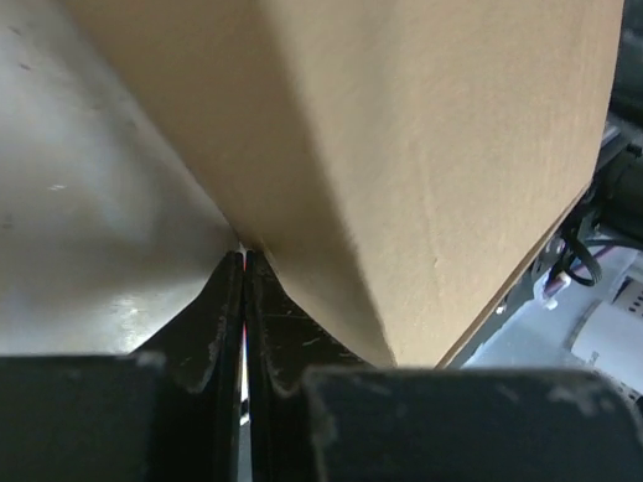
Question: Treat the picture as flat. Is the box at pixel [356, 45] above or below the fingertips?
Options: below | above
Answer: above

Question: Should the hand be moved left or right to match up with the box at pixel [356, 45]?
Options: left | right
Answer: right

